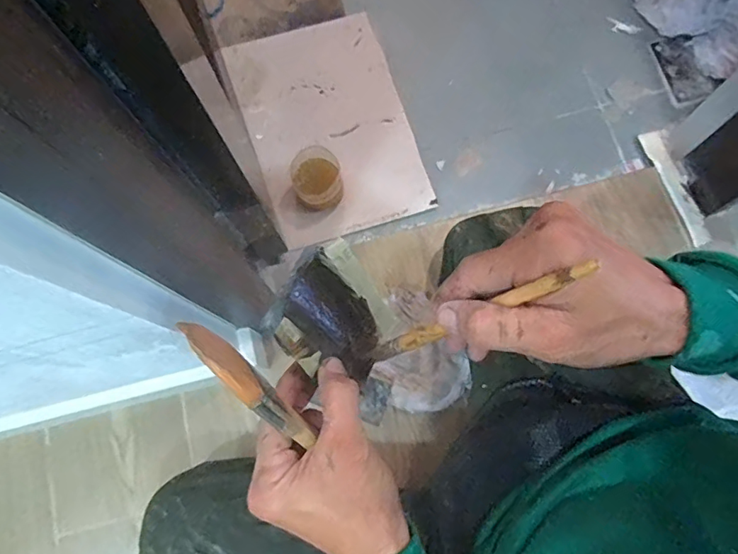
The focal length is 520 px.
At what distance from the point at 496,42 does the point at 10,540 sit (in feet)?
3.556

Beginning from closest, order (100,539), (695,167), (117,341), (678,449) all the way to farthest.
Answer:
(678,449) < (117,341) < (100,539) < (695,167)

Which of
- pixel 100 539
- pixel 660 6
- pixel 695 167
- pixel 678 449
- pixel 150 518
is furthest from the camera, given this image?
pixel 660 6

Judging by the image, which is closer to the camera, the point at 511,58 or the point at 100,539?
the point at 100,539

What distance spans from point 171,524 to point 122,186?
387mm

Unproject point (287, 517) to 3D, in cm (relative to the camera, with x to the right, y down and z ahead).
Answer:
(-4.4, 13.2, 28.2)

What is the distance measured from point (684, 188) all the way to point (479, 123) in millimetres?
340

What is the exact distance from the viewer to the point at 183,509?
544 mm

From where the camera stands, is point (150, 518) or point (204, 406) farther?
point (204, 406)

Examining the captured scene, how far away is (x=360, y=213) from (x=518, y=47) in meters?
0.411

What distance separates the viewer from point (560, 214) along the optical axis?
0.823 feet

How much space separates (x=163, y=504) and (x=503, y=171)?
691 mm

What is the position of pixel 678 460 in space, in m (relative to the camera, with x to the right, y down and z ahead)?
(0.213, 0.127, 0.355)

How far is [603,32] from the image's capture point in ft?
3.003

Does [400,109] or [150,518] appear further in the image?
[400,109]

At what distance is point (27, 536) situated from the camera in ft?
2.379

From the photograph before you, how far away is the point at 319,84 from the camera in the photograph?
0.890 m

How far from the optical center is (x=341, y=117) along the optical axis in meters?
0.882

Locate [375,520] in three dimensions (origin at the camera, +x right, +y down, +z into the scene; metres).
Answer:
(0.003, 0.134, 0.285)

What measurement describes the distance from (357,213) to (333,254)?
49.9 centimetres

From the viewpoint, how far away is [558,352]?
24.2cm

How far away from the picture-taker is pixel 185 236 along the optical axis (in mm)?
668

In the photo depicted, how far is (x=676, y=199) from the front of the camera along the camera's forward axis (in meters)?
0.818
